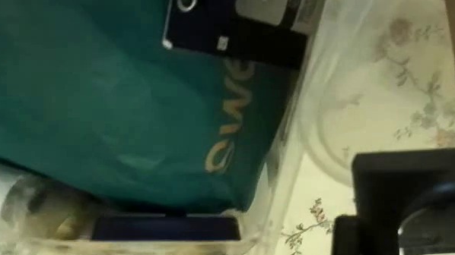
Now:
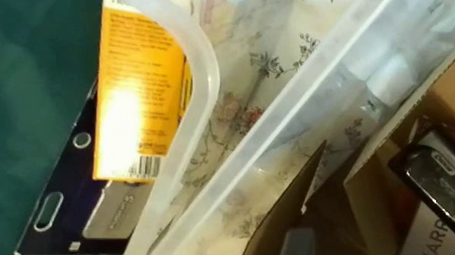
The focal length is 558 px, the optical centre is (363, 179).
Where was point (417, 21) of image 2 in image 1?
out of view
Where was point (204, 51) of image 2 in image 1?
out of view
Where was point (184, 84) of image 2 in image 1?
out of view
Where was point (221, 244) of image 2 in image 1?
[352, 76]
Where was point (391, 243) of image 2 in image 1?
out of view
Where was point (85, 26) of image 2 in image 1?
out of view
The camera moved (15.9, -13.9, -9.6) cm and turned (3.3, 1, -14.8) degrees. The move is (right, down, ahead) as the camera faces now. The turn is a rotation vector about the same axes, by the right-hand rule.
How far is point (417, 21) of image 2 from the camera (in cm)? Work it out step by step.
Same point in image 1: out of view, so can't triangulate
Estimated depth ≈ 45.0 cm
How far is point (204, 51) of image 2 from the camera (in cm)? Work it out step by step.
Same point in image 1: out of view, so can't triangulate
Estimated depth ≈ 27.1 cm
